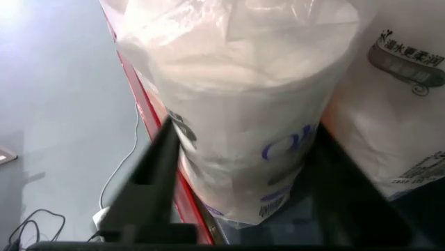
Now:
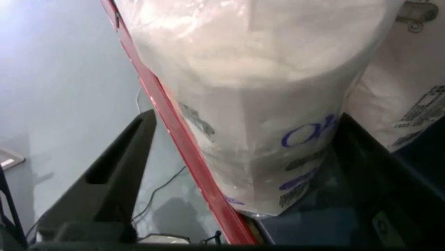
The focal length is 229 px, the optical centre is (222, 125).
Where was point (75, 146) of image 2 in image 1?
[70, 146]
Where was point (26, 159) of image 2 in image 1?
[18, 156]
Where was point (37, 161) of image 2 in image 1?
[30, 159]
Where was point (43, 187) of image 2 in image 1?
[33, 186]
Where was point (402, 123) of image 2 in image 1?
[401, 179]
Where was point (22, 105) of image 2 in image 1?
[20, 102]
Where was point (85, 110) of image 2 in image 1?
[83, 111]
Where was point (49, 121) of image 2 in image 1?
[45, 120]
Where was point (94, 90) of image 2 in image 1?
[94, 91]
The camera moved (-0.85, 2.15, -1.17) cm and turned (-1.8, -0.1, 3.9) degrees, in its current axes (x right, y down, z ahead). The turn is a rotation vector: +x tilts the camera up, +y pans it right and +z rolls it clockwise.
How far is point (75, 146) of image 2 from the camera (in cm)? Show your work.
Same point in image 1: (70, 146)
Lens distortion: small
Corrected for the turn = (70, 146) rotated by (1.8, 0.1, -3.9) degrees = (73, 149)
Parallax in y = 149 − 146 = 3 px, too small to triangulate
Estimated depth ≈ 133.8 cm
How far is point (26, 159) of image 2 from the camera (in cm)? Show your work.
Same point in image 1: (18, 156)
Lens distortion: small
Corrected for the turn = (18, 156) rotated by (1.8, 0.1, -3.9) degrees = (22, 162)
Parallax in x = 22 − 26 = -4 px, too small to triangulate
Estimated depth ≈ 133.2 cm
